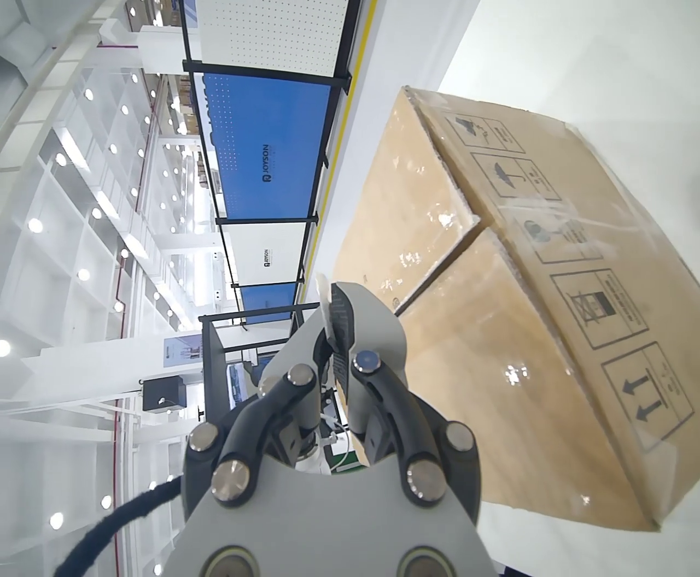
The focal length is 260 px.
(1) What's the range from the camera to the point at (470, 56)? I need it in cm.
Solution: 28.7
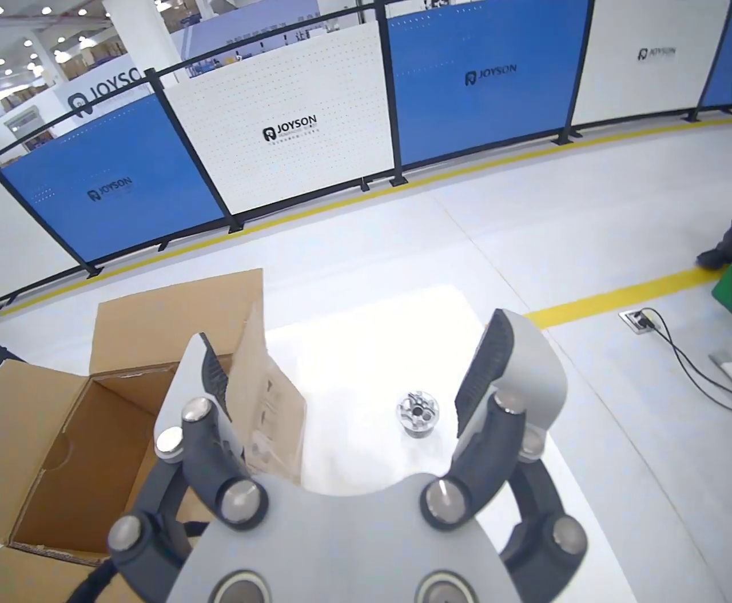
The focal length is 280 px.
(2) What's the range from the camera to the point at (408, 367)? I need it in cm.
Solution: 47.9
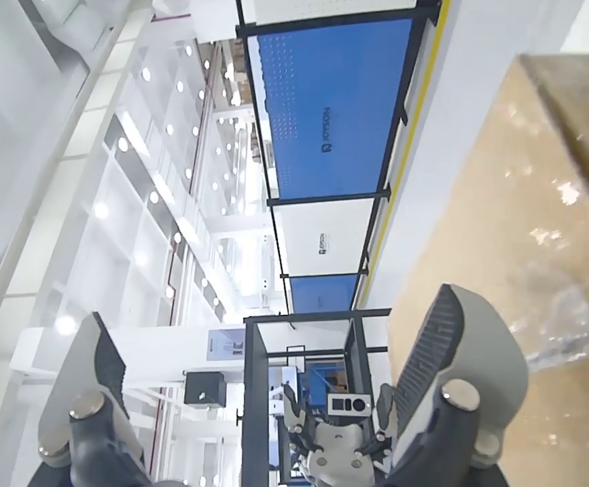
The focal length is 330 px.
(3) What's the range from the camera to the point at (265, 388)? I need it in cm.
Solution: 104.7
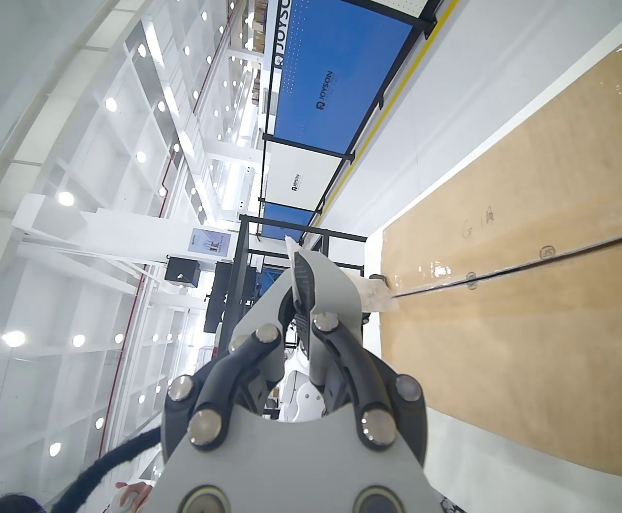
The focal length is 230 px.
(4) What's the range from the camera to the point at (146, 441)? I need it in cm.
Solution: 6.9
